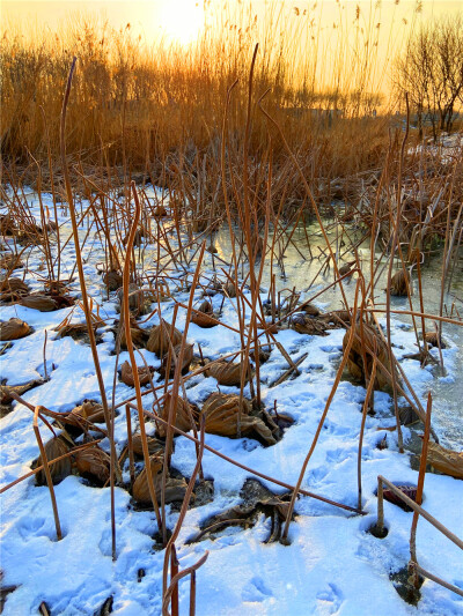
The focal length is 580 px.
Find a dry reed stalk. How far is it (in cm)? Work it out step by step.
Pixel: (85, 299)
Edge pixels: (74, 57), (112, 556)
Size in the image = sqrt((112 - 74)**2 + (556 - 57)**2) = 500 px
Real size ~ 105.0 cm
Distance from the camera = focal length * real size / size in the image = 580 * 105.0 / 500 = 121.8 cm
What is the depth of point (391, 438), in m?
1.691
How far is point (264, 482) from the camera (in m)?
1.548
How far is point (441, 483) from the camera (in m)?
1.515
